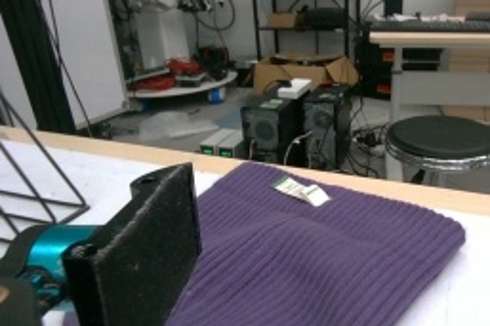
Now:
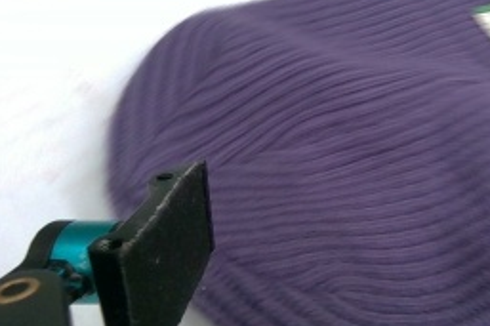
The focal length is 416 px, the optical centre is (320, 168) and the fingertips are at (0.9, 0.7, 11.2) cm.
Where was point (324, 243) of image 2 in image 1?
out of view
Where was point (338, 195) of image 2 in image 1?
[228, 319]
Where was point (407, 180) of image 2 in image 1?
[267, 291]
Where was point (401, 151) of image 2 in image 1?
[257, 278]
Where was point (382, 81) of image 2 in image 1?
[227, 245]
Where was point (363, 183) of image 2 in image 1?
[241, 306]
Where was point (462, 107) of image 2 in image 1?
[282, 238]
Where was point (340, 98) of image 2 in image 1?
[206, 267]
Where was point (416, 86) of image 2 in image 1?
[249, 239]
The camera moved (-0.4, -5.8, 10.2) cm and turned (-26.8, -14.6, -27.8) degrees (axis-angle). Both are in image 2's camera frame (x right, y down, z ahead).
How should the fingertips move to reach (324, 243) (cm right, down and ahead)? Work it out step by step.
In image 1: out of view, so can't triangulate
Depth ≈ 14.5 cm
Right of the camera = (x - centre x) × depth / focal length = (324 - 320) × 14.5 / 416 = 0.1 cm
Down from the camera = (y - centre y) × depth / focal length = (243 - 168) × 14.5 / 416 = 2.6 cm
From the fingertips = (right, down, depth) - fingertips = (0.1, 2.6, 14.5) - (0.9, 0.7, 11.2) = (-0.8, 1.9, 3.3) cm
Is that point where the fingertips would close? no
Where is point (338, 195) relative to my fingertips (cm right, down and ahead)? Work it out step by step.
In image 1: (228, 319)
Lens distortion: small
With the camera's turn undone = (228, 319) rotated by (26.8, 14.6, 27.8) degrees = (325, 92)
Shift in y = 92 - 195 = -103 px
Pixels from centre = 92 - 168 = -76 px
Depth = (focal length × move down - pixels from centre × move ahead) / shift = (416 × (-5.8) - (-76) × 10.2) / (-103) = (-2412.8 - (-775.2)) / (-103) = -1637.6 / (-103) = 15.9 cm
Right of the camera = (x - centre x) × depth / focal length = (338 - 320) × 15.9 / 416 = 0.7 cm
Down from the camera = (y - centre y) × depth / focal length = (195 - 168) × 15.9 / 416 = 1.0 cm
From the fingertips = (right, down, depth) - fingertips = (0.7, 1.0, 15.9) - (0.9, 0.7, 11.2) = (-0.2, 0.3, 4.7) cm
Is that point where the fingertips would close? no
